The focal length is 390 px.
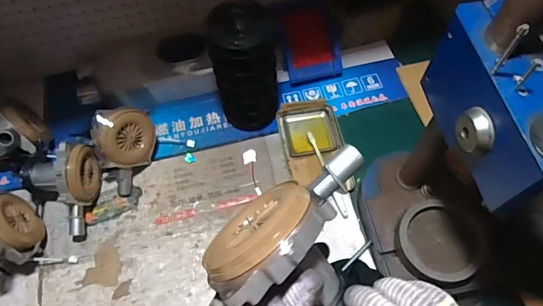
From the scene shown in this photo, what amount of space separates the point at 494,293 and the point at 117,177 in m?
0.671

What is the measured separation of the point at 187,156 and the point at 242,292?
0.525m

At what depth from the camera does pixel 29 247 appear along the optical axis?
630mm

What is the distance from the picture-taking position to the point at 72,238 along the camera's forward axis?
692 millimetres

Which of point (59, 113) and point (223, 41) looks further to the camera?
point (59, 113)

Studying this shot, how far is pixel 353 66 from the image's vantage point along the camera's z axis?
0.860 m

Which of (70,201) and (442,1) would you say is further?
(442,1)

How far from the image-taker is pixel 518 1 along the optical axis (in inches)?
13.20

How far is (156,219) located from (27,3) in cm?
45.2

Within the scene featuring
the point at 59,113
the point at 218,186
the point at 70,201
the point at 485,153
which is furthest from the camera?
the point at 59,113

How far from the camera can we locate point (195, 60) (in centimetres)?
79.0

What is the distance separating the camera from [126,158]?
69.3 cm

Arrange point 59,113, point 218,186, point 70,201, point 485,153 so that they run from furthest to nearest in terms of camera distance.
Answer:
point 59,113, point 218,186, point 70,201, point 485,153

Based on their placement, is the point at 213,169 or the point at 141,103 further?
the point at 141,103

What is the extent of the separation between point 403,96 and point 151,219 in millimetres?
554

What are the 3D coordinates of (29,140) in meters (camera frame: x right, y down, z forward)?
(-0.420, -0.023, 0.686)

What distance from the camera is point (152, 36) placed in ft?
2.722

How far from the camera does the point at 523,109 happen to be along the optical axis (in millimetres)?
346

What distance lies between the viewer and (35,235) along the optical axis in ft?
2.111

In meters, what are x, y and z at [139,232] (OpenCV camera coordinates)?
(-0.233, 0.140, 0.695)

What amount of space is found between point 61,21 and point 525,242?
92.7 cm

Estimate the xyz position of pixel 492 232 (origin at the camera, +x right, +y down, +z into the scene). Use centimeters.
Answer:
(37.5, 13.5, 65.9)

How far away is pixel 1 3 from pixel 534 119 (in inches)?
32.34
